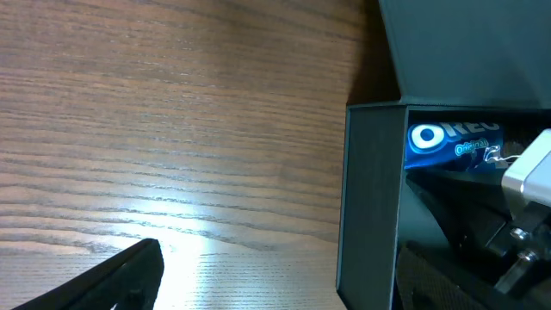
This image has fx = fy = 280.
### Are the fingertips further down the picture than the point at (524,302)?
No.

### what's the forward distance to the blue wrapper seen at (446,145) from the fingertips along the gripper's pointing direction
The blue wrapper seen at (446,145) is 13.5 cm ahead.

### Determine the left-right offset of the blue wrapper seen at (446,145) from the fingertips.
It comes to 13.7 cm right.

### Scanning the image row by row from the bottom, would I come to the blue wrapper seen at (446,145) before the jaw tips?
No.

